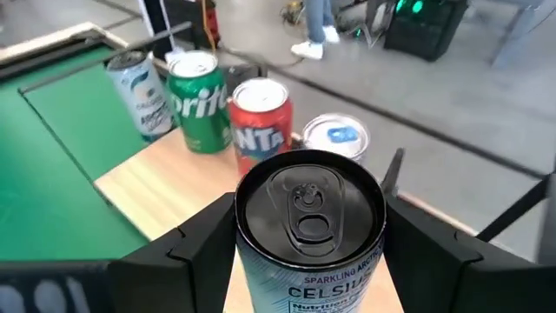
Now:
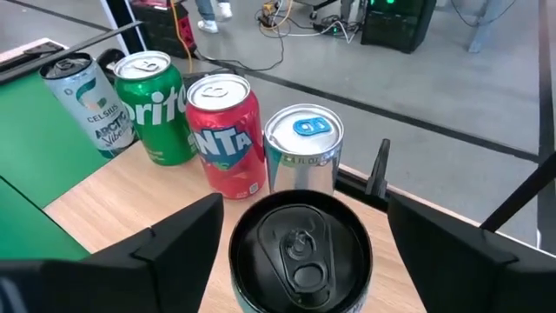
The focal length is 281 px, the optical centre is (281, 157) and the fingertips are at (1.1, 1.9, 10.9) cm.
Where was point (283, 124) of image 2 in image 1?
[317, 130]
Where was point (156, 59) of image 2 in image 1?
[205, 61]
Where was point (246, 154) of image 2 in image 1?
[277, 151]
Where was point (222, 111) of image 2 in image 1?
[263, 113]
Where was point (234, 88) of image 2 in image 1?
[275, 93]
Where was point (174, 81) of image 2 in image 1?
[218, 81]
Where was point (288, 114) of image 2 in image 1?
[322, 121]
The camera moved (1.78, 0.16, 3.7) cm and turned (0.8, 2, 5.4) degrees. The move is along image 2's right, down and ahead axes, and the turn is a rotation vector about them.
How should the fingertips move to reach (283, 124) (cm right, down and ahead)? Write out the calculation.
In image 1: (317, 130)
Lens distortion: small
Corrected for the turn = (317, 130) rotated by (-0.8, -2, -5.4) degrees = (305, 131)
Shift in x = 305 - 283 = 22 px
Pixels from centre = 305 - 281 = 24 px
Depth = (focal length × move right - pixels from centre × move ahead) / shift = (281 × 1.78 - 24 × 3.7) / 22 = (500.18 - 88.8) / 22 = 411.38 / 22 = 18.7 cm
Right of the camera = (x - centre x) × depth / focal length = (283 - 281) × 18.7 / 281 = 0.1 cm
Down from the camera = (y - centre y) × depth / focal length = (124 - 157) × 18.7 / 281 = -2.2 cm
From the fingertips = (right, down, depth) - fingertips = (0.1, -2.2, 18.7) - (1.1, 1.9, 10.9) = (-1.0, -4.1, 7.8) cm
Would the fingertips close on that exact spot? no
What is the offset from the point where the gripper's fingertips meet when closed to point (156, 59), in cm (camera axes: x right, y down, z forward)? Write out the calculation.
In image 1: (205, 61)
Lens distortion: small
Corrected for the turn = (205, 61) rotated by (-0.8, -2, -5.4) degrees = (186, 72)
Shift in x = 186 - 156 = 30 px
Pixels from centre = 186 - 281 = -95 px
Depth = (focal length × move right - pixels from centre × move ahead) / shift = (281 × 1.78 - (-95) × 3.7) / 30 = (500.18 - (-351.5)) / 30 = 851.68 / 30 = 28.4 cm
Right of the camera ≈ -12.8 cm
Down from the camera ≈ -9.9 cm
From the fingertips = (right, down, depth) - fingertips = (-12.8, -9.9, 28.4) - (1.1, 1.9, 10.9) = (-13.9, -11.8, 17.5) cm
Would the fingertips close on that exact spot? no
